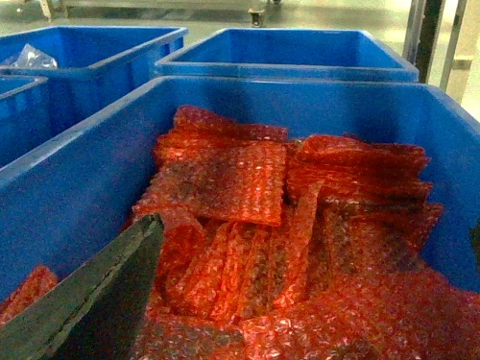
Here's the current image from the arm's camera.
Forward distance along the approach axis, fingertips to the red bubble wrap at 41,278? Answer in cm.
9 centimeters or so.
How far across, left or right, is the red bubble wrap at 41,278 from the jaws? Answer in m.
0.16 meters left to line up with the red bubble wrap at 41,278.
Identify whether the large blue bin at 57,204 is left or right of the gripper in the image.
Going by the photo, left.
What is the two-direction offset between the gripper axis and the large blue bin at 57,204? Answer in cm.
The sideways and vertical offset from the gripper's axis to the large blue bin at 57,204 is 17 centimeters left and 11 centimeters down.
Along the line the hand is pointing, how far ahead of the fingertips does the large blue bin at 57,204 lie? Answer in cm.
14 centimeters ahead.
